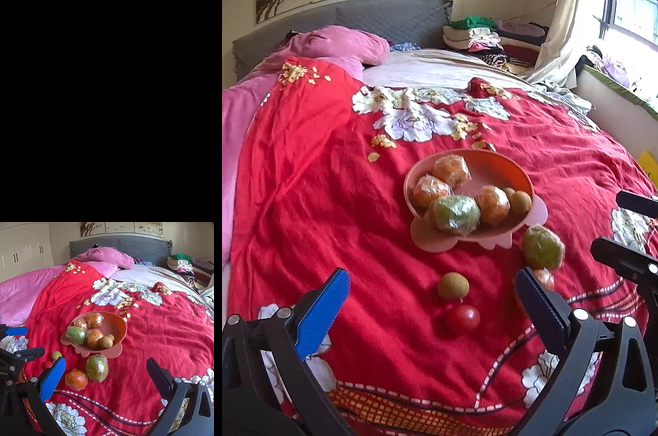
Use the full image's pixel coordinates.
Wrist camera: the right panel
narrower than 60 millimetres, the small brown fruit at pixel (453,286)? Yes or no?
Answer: yes
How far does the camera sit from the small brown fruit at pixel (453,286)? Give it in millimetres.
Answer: Its depth is about 163 millimetres.
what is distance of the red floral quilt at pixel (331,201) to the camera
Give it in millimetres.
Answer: Estimated at 228 millimetres.
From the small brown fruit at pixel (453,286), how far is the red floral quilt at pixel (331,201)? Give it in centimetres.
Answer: Close to 17.0 centimetres.
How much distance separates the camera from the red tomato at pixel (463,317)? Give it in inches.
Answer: It's 5.9 inches away.
